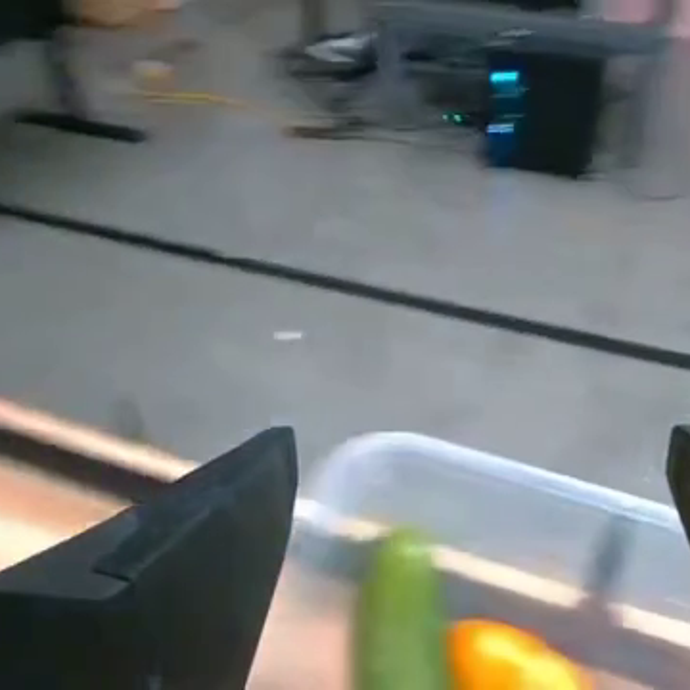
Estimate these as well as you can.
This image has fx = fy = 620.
Suppose the frame gets spun around a half turn. Would the ribbed orange plastic tomato seen at (503, 660) then be to the left or right of the cucumber?
Left
To move the ribbed orange plastic tomato seen at (503, 660) toward the middle of the image, do I slide it right or left?
Left
